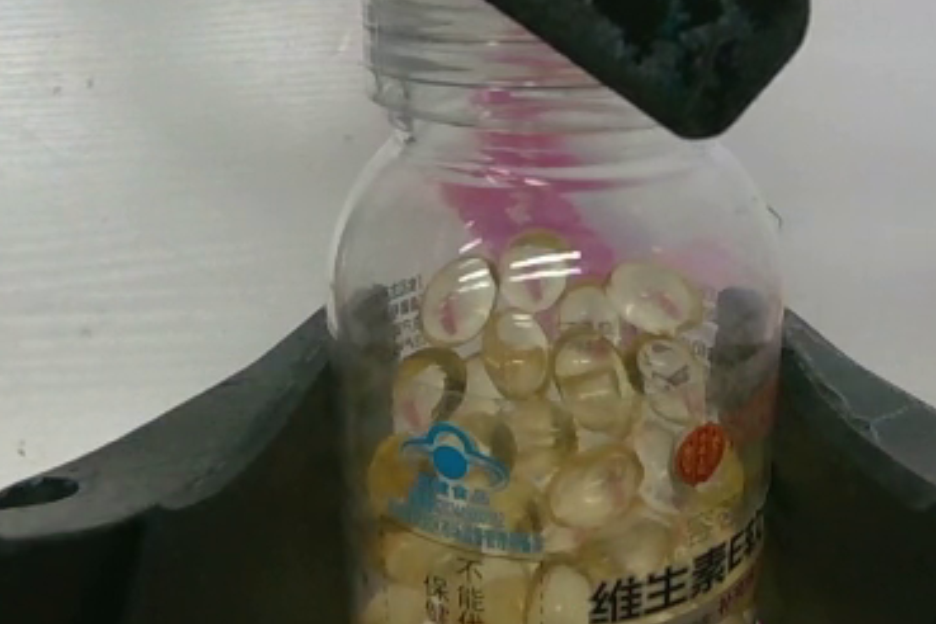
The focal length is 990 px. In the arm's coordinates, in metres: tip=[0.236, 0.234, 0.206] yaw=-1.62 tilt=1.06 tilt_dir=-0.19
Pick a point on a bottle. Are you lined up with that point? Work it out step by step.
Bottle: at (556, 303)
Spot straight below the gripper: (558, 302)
Offset right in the image: about -0.015 m
Offset up in the image: about -0.003 m
Image right, in the arm's axes = (cos(yaw), sin(yaw)) = (cos(-1.62), sin(-1.62)) = (-0.049, -0.999)
Image up, in the arm's axes = (-sin(yaw), cos(yaw)) = (0.999, -0.049)
Move = offset right * image right + offset up * image up = -0.015 * (-0.049, -0.999) + (-0.003) * (0.999, -0.049) = (-0.002, 0.015) m
Target = tip + move = (0.236, 0.234) + (-0.002, 0.015) = (0.234, 0.249) m
Distance to move = sqrt((-0.002)^2 + 0.015^2) = 0.015 m
Lined up (within 0.02 m)? 0.015 < 0.02, so yes
